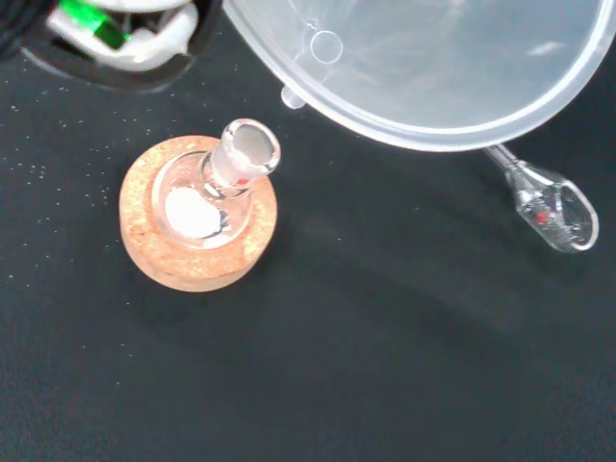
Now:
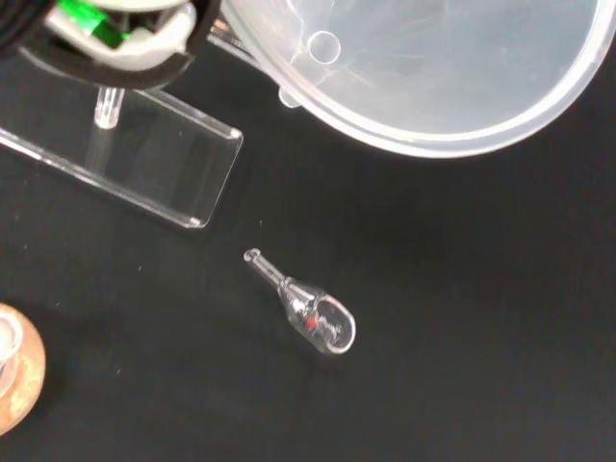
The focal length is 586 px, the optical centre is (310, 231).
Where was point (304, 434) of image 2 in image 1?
[538, 336]
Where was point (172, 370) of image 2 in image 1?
[394, 245]
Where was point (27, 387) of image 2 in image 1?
[260, 232]
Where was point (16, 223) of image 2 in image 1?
[237, 75]
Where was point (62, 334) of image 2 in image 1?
[283, 192]
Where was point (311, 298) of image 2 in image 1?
[549, 184]
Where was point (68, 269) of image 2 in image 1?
[288, 127]
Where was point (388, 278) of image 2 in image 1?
out of view
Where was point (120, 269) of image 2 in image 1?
[339, 133]
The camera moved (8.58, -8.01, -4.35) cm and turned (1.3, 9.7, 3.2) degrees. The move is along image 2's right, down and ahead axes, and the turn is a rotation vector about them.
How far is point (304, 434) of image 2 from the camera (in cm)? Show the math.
Match in image 1: (538, 336)
Lens distortion: small
With the camera's turn undone = (538, 336) rotated by (-1.3, -9.7, -3.2) degrees = (436, 335)
Parallax in x = 436 - 304 = 132 px
Pixels from centre = 436 - 310 = 126 px
Depth = (focal length * move right - pixels from centre * move ahead) / parallax = (586 * 8.58 - 126 * (-4.35)) / 132 = (5027.88 - (-548.1)) / 132 = 5575.98 / 132 = 42.2 cm
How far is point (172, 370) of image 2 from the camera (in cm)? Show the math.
Match in image 1: (394, 245)
Lens distortion: small
With the camera's turn undone = (394, 245) rotated by (-1.3, -9.7, -3.2) degrees = (295, 256)
Parallax in x = 295 - 172 = 123 px
Pixels from centre = 295 - 310 = -15 px
Depth = (focal length * move right - pixels from centre * move ahead) / parallax = (586 * 8.58 - (-15) * (-4.35)) / 123 = (5027.88 - 65.25) / 123 = 4962.63 / 123 = 40.3 cm
